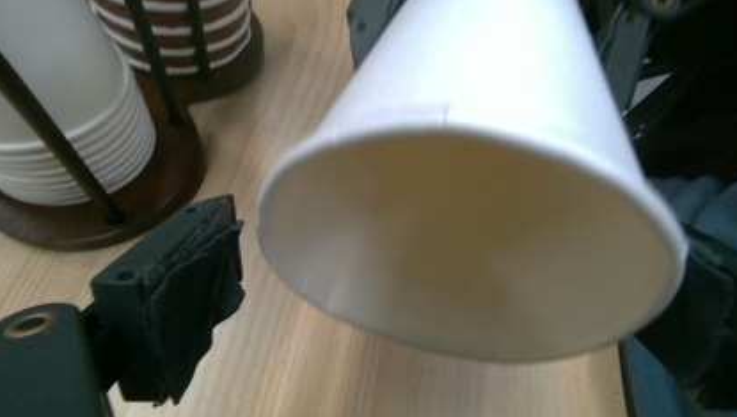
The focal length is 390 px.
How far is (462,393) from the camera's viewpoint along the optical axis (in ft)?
0.623

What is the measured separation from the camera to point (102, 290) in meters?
0.061

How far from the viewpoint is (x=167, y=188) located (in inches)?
7.83

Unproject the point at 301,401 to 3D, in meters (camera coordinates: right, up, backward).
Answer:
(-0.031, -0.088, -0.174)

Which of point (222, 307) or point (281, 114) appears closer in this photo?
point (222, 307)

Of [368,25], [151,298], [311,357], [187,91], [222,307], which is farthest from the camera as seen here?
[187,91]

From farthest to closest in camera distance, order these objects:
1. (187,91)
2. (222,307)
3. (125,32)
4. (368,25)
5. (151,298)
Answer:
(187,91)
(125,32)
(368,25)
(222,307)
(151,298)

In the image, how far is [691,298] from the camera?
0.066 m

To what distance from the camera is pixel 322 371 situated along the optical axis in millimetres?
182

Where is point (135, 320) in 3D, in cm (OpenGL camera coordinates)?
(-3.8, -1.8, -6.2)

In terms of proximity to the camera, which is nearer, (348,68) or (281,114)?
(281,114)

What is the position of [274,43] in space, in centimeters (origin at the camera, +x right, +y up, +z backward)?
(-6.9, 12.1, -28.0)

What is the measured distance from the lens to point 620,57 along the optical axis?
96 mm

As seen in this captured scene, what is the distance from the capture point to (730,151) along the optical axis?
0.908 feet

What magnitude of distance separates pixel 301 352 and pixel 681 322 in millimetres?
154

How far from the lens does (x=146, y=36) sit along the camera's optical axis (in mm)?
167

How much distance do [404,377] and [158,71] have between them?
0.190 metres

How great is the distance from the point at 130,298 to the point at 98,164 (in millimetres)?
143

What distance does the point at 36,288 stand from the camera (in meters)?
0.175

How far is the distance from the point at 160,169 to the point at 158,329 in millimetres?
162

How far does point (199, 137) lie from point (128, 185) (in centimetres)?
4.7

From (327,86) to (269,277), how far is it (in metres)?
0.143

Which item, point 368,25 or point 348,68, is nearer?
point 368,25
